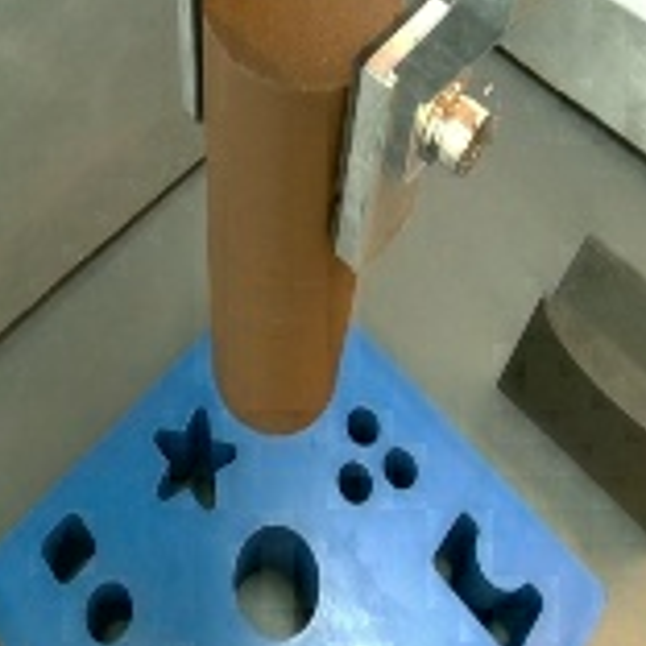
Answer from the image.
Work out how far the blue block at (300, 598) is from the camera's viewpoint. 36.1 cm
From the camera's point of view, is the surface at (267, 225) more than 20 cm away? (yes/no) No
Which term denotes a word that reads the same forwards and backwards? A palindrome
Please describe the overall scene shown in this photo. A brown cylinder with a rounded lower end extends down from the top of the view, beside a metal plate fitted with a bolt. Below it lies a blue board with several cut-out openings, including a star, a diamond and round holes. The surrounding surfaces are greyish, and a dark grey block-like object is visible at the right.
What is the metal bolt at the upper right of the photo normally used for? Fastening parts together
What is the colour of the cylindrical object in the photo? The cylindrical object is brown.
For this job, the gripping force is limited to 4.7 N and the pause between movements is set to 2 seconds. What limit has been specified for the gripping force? The gripping force is limited to 4.7 N.
